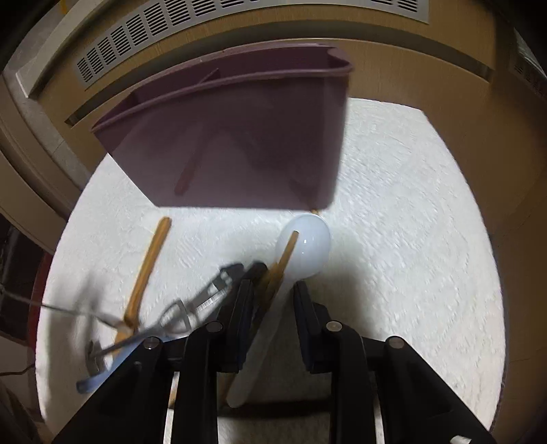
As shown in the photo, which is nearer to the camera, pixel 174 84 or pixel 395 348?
pixel 395 348

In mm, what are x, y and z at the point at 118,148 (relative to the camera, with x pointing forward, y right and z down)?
(118, -116, -63)

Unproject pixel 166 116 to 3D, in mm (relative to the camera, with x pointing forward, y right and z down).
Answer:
(94, -59, -65)

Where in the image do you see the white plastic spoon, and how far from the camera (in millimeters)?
[304,244], 144 millimeters

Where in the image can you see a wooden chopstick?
(279,270)

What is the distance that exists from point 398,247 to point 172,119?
16.7cm

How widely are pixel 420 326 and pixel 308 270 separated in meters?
0.087

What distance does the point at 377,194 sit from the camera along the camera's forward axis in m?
0.156

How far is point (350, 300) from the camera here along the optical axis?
0.120 meters

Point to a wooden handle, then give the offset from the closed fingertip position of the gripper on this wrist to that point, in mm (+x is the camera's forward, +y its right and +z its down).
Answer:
(147, 270), offset (21, -104, -5)

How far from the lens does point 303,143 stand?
10.5 centimetres

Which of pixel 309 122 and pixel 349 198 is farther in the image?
pixel 349 198

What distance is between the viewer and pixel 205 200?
0.543 feet

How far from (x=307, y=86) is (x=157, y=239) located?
159mm

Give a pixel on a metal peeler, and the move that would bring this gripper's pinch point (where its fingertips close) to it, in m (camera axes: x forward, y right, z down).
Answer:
[202,301], offset (0.005, -0.050, 0.012)

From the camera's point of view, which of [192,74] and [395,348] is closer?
[395,348]

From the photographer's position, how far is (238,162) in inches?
4.85

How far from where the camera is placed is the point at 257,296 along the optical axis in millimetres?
130

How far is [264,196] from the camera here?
0.151m

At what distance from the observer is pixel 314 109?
0.085m

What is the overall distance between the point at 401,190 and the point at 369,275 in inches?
3.35

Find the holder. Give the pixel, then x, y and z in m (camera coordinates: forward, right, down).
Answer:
[239,143], at (0.110, -0.018, -0.049)
